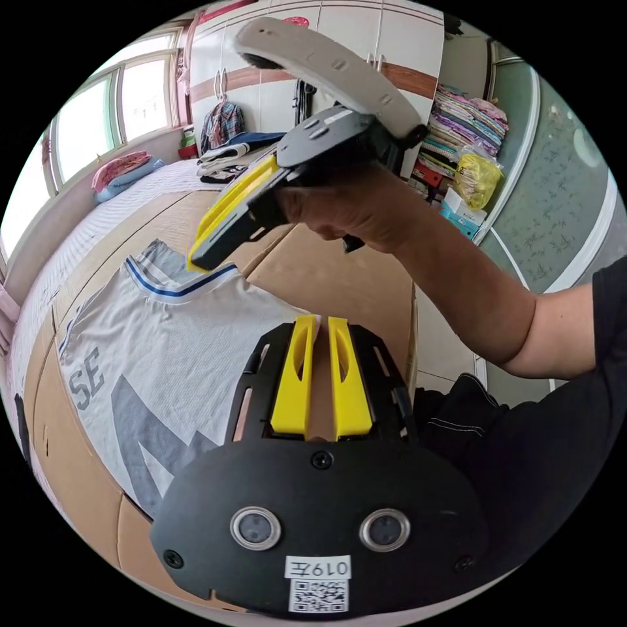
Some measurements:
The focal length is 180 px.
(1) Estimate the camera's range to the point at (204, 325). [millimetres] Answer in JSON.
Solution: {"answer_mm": 274}
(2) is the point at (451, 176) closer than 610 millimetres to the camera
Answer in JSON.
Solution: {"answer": false}
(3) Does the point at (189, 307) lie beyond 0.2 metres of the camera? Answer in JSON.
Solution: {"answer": true}
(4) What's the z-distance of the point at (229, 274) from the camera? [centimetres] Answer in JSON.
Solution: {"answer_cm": 30.0}
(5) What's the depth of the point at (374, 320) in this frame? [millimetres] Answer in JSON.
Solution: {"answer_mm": 334}
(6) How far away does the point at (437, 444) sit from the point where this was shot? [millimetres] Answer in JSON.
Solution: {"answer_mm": 212}
